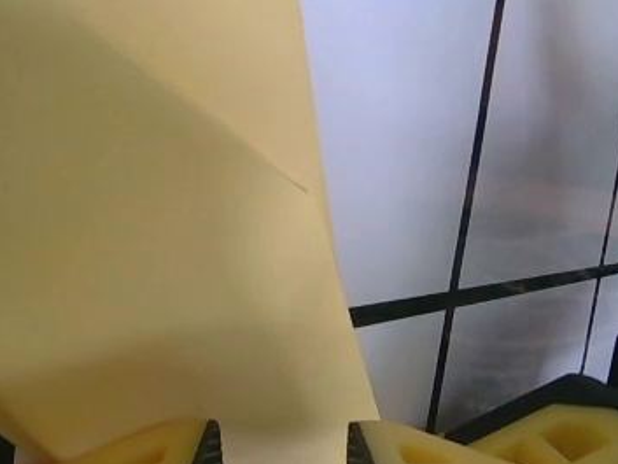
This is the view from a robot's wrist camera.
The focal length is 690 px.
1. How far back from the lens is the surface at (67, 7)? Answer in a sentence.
I'd say 6.8 centimeters.
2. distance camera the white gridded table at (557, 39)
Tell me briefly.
Roughly 16.7 centimeters from the viewpoint.
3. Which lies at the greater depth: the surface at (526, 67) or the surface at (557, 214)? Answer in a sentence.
My answer is the surface at (557, 214).
